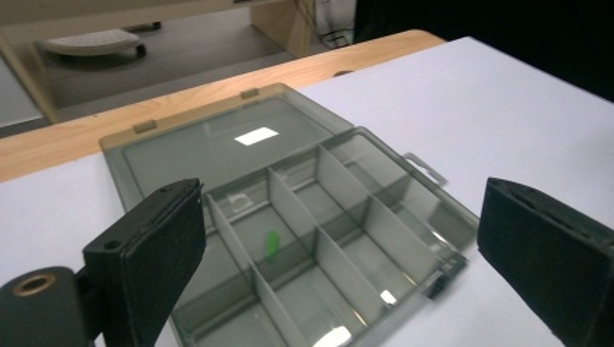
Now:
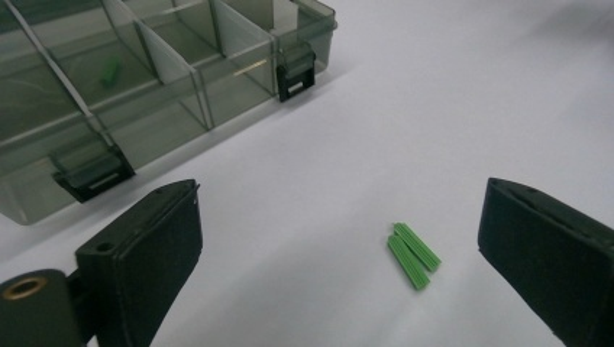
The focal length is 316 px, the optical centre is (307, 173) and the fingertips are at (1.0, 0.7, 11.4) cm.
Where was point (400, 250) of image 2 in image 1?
out of view
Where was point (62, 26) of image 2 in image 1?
[235, 197]
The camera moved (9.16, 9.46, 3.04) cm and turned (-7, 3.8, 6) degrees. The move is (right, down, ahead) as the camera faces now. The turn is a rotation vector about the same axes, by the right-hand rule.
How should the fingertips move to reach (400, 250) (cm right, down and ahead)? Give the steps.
In image 1: out of view, so can't triangulate
Depth by eye: about 14.2 cm
Right of the camera = (x - centre x) * depth / focal length = (400 - 307) * 14.2 / 316 = 4.2 cm
Down from the camera = (y - centre y) * depth / focal length = (250 - 173) * 14.2 / 316 = 3.5 cm
From the fingertips = (right, down, depth) - fingertips = (4.2, 3.5, 14.2) - (1.0, 0.7, 11.4) = (3.2, 2.8, 2.8) cm
Would closing now pinch that exact spot? no
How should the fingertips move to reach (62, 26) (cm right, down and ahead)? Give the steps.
In image 1: (235, 197)
Lens distortion: small
Corrected for the turn = (235, 197) rotated by (7, -3.8, -6) degrees = (214, 167)
Shift in x = 214 - 62 = 152 px
Pixels from centre = 214 - 307 = -93 px
Depth = (focal length * move right - pixels from centre * move ahead) / shift = (316 * 9.16 - (-93) * 3.04) / 152 = (2894.56 - (-282.72)) / 152 = 3177.28 / 152 = 20.9 cm
Right of the camera: about -16.4 cm
Down from the camera: about -9.9 cm
From the fingertips = (right, down, depth) - fingertips = (-16.4, -9.9, 20.9) - (1.0, 0.7, 11.4) = (-17.4, -10.6, 9.5) cm
Would closing now pinch that exact spot? no
